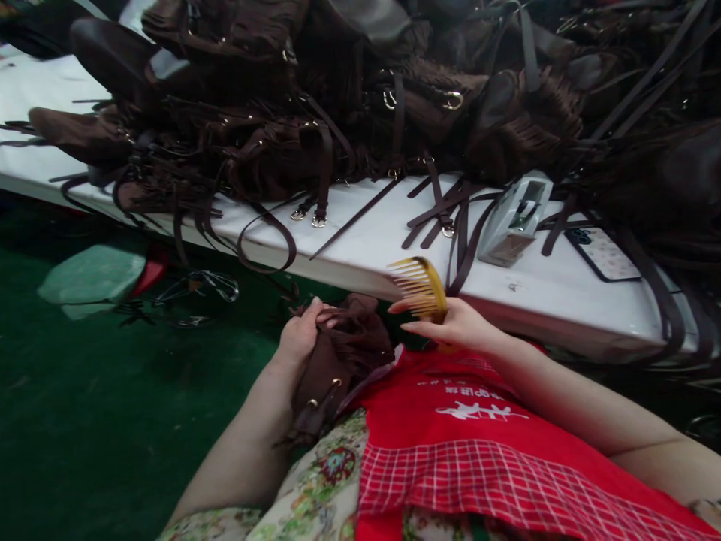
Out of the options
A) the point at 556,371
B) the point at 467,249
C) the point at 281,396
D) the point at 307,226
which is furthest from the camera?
the point at 307,226

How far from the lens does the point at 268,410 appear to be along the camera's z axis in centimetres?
30.0

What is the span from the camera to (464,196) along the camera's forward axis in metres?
0.531

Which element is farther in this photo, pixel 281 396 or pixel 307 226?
pixel 307 226

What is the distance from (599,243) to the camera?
1.461 ft

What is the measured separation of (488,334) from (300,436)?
0.249m

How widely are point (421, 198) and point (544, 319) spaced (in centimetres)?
41.6

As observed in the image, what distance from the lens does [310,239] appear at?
0.501m

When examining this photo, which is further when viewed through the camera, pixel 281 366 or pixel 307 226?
pixel 307 226

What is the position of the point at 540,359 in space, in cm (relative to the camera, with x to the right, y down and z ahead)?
(20.8, 13.6, 25.9)

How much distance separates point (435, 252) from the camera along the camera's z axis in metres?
0.454

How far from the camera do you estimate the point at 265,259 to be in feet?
2.115

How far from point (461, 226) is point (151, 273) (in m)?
0.965

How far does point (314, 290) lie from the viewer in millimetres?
1223

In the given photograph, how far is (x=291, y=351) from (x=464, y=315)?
9.07 inches

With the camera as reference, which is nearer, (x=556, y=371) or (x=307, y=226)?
(x=556, y=371)

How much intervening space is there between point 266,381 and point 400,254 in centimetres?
33.9

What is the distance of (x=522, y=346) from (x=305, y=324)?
0.894 ft

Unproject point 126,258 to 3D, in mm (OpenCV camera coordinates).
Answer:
(-782, -52, 842)

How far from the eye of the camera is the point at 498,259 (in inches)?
16.69

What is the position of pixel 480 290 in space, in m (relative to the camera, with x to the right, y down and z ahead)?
(0.218, 0.047, 0.414)

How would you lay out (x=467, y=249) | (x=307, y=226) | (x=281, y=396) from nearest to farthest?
(x=281, y=396) → (x=467, y=249) → (x=307, y=226)

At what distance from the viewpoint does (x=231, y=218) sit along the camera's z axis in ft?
1.757
